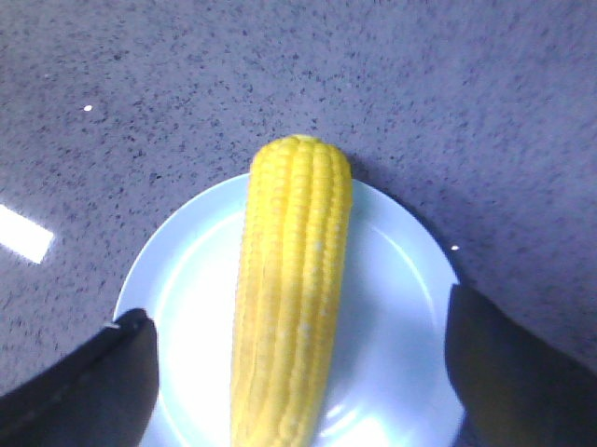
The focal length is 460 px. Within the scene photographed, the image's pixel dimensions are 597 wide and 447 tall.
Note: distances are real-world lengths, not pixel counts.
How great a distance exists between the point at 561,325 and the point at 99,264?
25.4 cm

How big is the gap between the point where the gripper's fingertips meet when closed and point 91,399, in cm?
5.2

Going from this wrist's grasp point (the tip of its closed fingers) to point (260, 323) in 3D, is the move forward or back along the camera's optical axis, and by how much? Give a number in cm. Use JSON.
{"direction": "forward", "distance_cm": 8.2}

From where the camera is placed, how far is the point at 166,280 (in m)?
0.261

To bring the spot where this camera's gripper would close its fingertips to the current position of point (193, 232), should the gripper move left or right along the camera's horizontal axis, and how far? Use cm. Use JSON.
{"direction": "left", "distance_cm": 6.1}

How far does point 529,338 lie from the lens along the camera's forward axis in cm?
9.2

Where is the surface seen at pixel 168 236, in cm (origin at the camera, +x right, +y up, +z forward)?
(-7.1, -1.3, 25.6)

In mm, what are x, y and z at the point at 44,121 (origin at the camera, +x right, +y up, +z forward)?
(-171, 62, 315)

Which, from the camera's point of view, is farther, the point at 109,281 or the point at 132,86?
the point at 132,86

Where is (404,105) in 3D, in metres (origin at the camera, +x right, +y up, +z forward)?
(0.061, 0.061, 0.260)

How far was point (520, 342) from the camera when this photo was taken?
9.0cm

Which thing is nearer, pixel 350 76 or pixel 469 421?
pixel 469 421

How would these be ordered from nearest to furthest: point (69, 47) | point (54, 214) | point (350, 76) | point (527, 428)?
point (527, 428)
point (350, 76)
point (54, 214)
point (69, 47)

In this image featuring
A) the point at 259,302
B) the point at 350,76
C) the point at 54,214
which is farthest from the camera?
the point at 54,214

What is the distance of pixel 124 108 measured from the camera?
0.303 meters

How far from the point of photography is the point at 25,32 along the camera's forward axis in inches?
13.27

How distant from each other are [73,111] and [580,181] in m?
0.307

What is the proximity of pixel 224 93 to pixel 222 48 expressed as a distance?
0.031 meters

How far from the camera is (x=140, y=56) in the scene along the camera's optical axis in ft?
1.014

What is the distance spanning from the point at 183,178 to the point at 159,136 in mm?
34

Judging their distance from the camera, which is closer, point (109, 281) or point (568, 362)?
point (568, 362)

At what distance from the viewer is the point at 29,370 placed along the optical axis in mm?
275

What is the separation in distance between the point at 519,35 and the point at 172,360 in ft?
0.853

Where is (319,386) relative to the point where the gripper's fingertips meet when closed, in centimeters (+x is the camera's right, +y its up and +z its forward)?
(0.8, -4.5, 8.7)

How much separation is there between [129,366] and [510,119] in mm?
225

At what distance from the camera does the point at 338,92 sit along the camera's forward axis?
27.2 cm

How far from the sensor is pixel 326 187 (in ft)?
0.640
